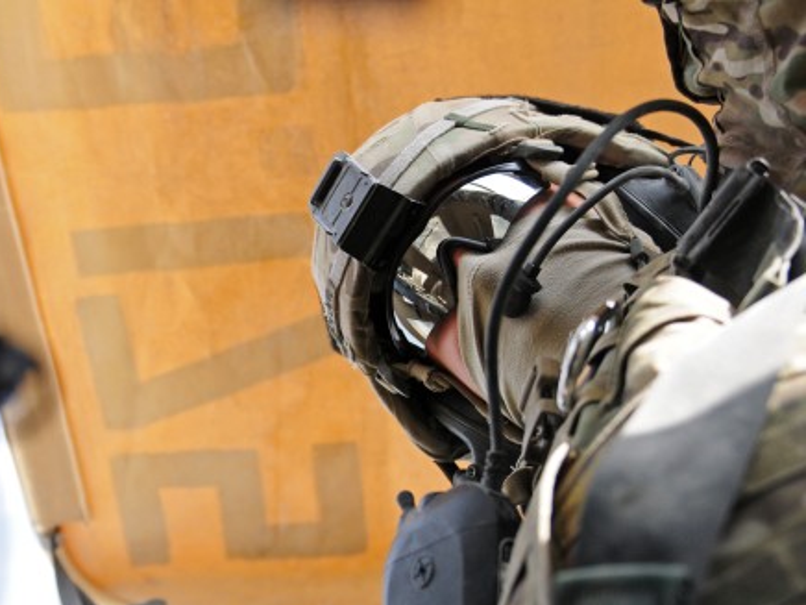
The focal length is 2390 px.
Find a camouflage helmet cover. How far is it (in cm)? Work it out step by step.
Position in the image: (420, 176)
Edge pixels: (354, 365), (512, 98)
Size in pixels = sqrt((512 - 354)^2 + (365 - 98)^2) = 310 px
Real size: about 23.3 cm
Distance = focal length * real size / size in pixels = 2390 * 23.3 / 310 = 179.6 cm
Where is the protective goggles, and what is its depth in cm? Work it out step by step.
Position in the image: (418, 237)
Edge pixels: (357, 259), (544, 187)
Size in pixels = sqrt((544 - 357)^2 + (259 - 187)^2) = 200 px
Real size: about 14.8 cm
Distance = focal length * real size / size in pixels = 2390 * 14.8 / 200 = 176.9 cm
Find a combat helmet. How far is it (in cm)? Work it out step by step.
Position in the image: (433, 217)
Edge pixels: (359, 369), (537, 102)
Size in pixels = sqrt((537 - 359)^2 + (369 - 102)^2) = 321 px
Real size: about 23.7 cm
Distance = focal length * real size / size in pixels = 2390 * 23.7 / 321 = 176.5 cm
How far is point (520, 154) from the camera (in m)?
1.75
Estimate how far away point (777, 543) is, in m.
1.21
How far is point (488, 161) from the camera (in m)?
1.75
